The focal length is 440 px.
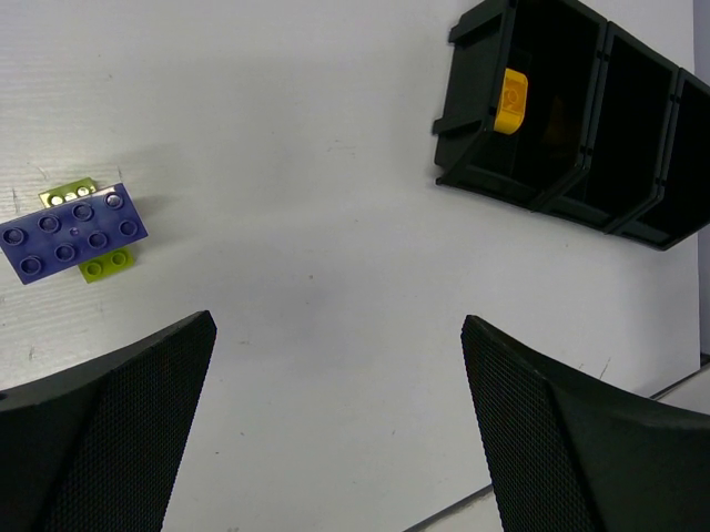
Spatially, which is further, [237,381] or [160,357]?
[237,381]

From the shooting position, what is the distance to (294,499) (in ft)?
1.254

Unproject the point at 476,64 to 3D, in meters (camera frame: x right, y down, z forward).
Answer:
(0.106, -0.176, 0.371)

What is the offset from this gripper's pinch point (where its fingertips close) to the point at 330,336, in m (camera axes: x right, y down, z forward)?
(-0.015, 0.042, 0.234)

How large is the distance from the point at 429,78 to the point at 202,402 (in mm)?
349

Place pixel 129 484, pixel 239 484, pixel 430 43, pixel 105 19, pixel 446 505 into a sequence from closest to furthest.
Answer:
pixel 129 484 → pixel 105 19 → pixel 239 484 → pixel 430 43 → pixel 446 505

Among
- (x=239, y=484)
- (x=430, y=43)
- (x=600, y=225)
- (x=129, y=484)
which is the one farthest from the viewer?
(x=600, y=225)

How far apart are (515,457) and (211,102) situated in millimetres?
315

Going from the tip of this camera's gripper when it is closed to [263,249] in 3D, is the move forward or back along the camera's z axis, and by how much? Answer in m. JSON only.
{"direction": "forward", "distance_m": 0.202}

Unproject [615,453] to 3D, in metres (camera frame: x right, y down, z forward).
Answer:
(0.038, 0.027, 0.062)

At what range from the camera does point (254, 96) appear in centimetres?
33.7

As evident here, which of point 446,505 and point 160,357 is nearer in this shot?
point 160,357

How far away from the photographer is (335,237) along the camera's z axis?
0.378 metres

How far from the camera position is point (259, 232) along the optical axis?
1.142 ft

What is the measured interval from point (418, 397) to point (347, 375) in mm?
86

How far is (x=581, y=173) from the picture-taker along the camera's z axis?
0.401m

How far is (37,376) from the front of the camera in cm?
29.1

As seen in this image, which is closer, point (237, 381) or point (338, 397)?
point (237, 381)

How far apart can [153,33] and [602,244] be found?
52.7 centimetres

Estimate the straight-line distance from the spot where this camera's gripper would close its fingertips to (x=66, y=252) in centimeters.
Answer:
16.0

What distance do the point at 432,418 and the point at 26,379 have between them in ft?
1.136

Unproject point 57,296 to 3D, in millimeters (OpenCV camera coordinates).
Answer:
(-201, 19, 292)

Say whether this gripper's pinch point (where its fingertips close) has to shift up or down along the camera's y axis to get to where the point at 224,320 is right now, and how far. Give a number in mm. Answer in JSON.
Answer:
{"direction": "down", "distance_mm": 23}

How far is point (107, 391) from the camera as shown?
0.087 meters

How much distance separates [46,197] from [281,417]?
239mm

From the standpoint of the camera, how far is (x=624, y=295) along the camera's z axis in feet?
1.856

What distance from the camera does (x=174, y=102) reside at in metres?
0.313
